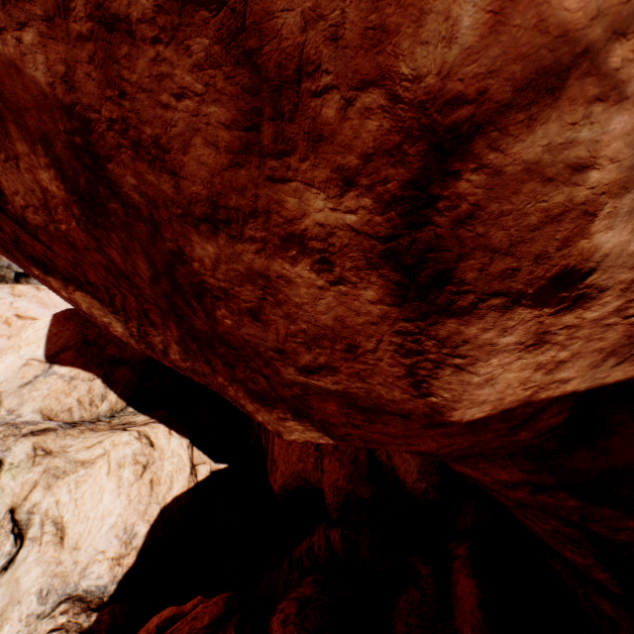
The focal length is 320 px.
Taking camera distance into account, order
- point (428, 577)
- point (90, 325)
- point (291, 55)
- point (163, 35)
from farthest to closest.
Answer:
point (90, 325), point (428, 577), point (163, 35), point (291, 55)

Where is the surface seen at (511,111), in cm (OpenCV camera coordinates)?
(52, -55, 84)

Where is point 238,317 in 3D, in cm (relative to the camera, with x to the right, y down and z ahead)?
(-47, 0, 189)

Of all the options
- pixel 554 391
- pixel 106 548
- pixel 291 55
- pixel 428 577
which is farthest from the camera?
pixel 106 548

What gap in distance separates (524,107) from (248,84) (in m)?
0.80

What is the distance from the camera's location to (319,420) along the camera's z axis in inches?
115

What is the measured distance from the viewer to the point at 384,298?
139cm

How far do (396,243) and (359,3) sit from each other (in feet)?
2.23

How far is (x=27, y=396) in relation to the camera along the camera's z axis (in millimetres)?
8586

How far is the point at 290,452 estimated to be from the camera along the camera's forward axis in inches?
394

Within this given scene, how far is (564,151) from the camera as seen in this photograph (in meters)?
0.87

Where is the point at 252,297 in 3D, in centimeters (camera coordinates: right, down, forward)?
(-35, -10, 169)

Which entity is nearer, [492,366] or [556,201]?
[556,201]

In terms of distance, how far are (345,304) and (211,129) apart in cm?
87

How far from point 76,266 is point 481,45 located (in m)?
2.99

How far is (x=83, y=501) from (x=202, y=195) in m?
9.66

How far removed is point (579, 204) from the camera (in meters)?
0.95

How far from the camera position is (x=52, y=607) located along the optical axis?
6.66 meters

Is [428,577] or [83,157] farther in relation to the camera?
[428,577]

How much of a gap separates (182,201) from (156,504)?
400 inches

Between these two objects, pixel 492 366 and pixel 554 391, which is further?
pixel 554 391

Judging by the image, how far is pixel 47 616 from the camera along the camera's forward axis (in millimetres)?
6488

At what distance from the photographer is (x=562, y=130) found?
84cm
